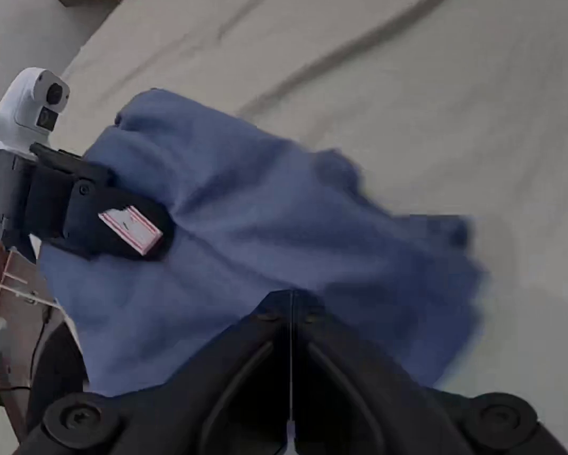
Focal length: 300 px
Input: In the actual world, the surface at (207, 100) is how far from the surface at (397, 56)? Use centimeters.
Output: about 19.3 centimeters
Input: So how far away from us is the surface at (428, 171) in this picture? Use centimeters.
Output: about 17.6 centimeters
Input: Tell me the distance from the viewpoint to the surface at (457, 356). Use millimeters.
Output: about 141 millimeters
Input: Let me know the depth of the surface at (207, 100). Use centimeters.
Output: about 28.9 centimeters
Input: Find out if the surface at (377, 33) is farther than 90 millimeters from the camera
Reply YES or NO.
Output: YES
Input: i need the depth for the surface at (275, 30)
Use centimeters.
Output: about 28.2 centimeters
